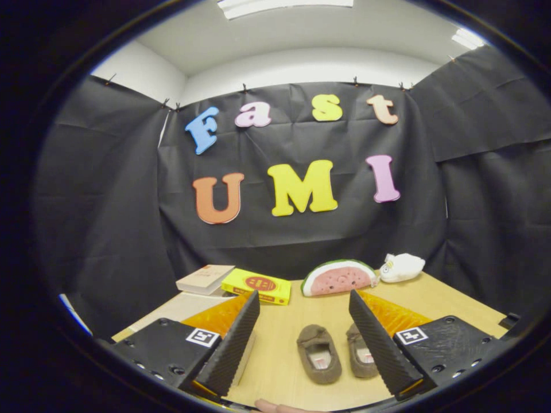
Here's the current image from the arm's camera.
what is distance between the spot at pixel (385, 249) and the watermelon plush seen at (338, 279)
Give it in centimeters. Answer in a sentence.
=> It's about 47.5 cm.
Say the depth of the spot at pixel (464, 236). Give it in centimeters. Tell me briefly.
=> Roughly 58.2 cm from the viewpoint.
What's the distance between the spot at pixel (360, 237) and the yellow book seen at (256, 285)? Give it in centimeters. Answer in a sentence.
=> It comes to 60.0 cm.
Where in the image do you see the white plush toy, and how far from the camera (in centimeters)?
=> (402, 266), 54.2 cm
